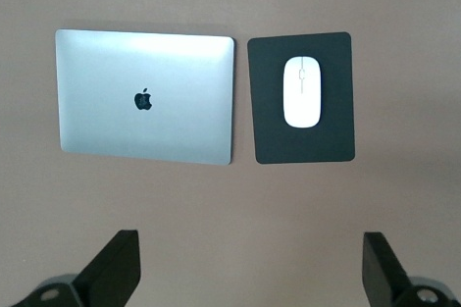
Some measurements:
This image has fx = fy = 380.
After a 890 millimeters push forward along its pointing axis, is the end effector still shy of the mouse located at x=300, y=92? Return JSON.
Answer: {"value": false}
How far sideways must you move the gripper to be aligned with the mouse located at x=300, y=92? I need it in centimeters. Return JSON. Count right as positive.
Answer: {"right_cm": 5.0}
